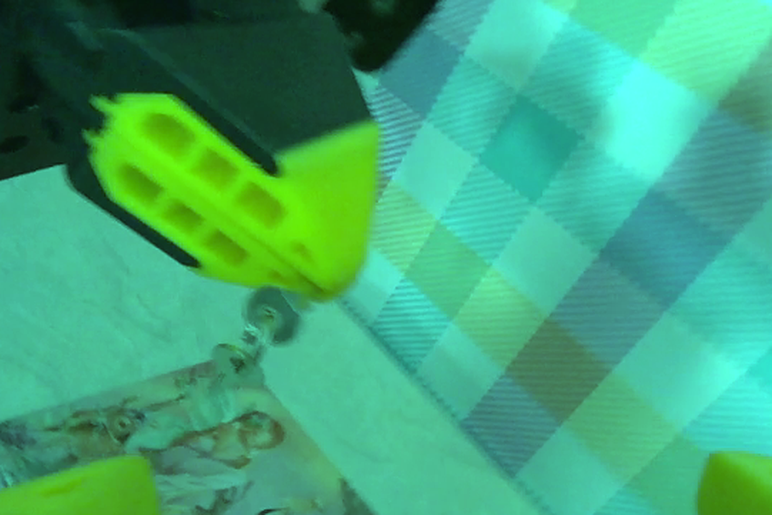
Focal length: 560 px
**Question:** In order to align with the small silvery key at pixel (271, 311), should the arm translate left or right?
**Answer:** Left, that's it.

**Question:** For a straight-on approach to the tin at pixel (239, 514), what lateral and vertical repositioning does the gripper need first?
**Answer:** I'd say 4.4 inches to the left and 8.2 inches down.

